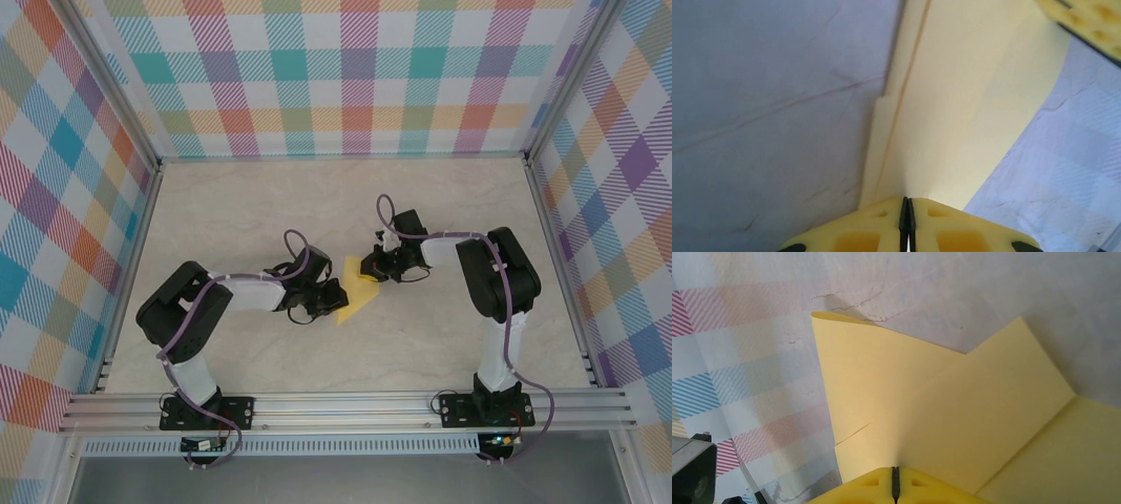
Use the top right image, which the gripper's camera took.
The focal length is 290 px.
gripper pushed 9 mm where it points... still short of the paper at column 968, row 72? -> Yes
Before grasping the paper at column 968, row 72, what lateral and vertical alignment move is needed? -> Right by 20 mm, then up by 40 mm
